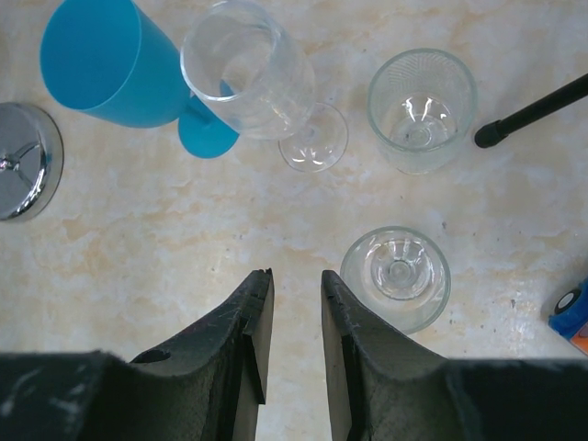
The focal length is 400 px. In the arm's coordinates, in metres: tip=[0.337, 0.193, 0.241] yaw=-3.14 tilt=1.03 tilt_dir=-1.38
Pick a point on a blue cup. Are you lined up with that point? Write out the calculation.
Blue cup: pixel (107, 55)
Spot straight below the gripper: (369, 277)
Offset right in the image ≈ -0.178 m
Offset up in the image ≈ 0.165 m
Image right, in the arm's axes = (cos(yaw), sin(yaw)) = (cos(-3.14), sin(-3.14)) = (-1.000, -0.002)
Image up, in the arm's axes = (-sin(yaw), cos(yaw)) = (0.002, -1.000)
Move = offset right · image right + offset up · image up = -0.178 · (-1.000, -0.002) + 0.165 · (0.002, -1.000) = (0.178, -0.165) m
New position = tip + move = (0.337, 0.193) + (0.178, -0.165) = (0.515, 0.028) m
Length of the move = √(0.178² + (-0.165)²) = 0.243 m
Lined up (within 0.02 m)? 0.243 ≥ 0.02, so no
